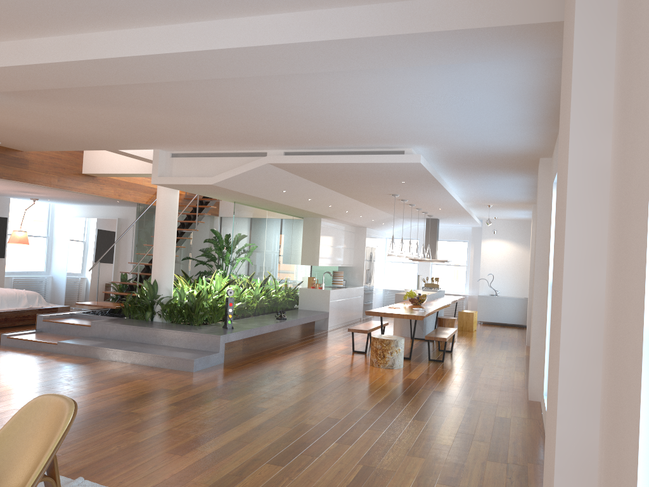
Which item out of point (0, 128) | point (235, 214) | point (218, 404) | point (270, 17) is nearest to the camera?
point (270, 17)

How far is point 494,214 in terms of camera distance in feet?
43.1

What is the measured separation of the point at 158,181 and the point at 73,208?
7017 mm

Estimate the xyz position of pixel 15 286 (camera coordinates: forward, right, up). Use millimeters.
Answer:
(12240, -6729, -945)

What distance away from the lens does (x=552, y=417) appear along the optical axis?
2048 millimetres

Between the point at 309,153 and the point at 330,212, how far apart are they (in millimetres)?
4063

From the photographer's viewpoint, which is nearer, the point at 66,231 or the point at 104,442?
the point at 104,442

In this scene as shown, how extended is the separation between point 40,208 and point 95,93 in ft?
31.2

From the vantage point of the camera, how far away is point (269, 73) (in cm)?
366

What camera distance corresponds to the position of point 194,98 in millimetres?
4656

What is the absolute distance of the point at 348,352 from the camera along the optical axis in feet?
28.9

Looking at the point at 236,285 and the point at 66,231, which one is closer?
the point at 236,285

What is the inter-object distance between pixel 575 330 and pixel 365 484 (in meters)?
2.29

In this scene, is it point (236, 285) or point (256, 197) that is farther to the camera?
point (236, 285)

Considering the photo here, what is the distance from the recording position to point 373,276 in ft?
47.8

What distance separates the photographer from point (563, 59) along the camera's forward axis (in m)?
2.40

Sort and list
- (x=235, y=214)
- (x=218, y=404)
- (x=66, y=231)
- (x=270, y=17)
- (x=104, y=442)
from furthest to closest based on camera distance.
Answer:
(x=66, y=231), (x=235, y=214), (x=218, y=404), (x=104, y=442), (x=270, y=17)

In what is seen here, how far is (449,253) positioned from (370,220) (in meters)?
3.86

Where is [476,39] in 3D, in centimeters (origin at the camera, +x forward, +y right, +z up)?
(292, 79, 106)

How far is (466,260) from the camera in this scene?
15.6 meters

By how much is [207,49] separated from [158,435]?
291 cm

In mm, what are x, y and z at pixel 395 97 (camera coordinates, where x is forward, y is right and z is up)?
(4301, 541, 1118)

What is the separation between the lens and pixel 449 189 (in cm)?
832
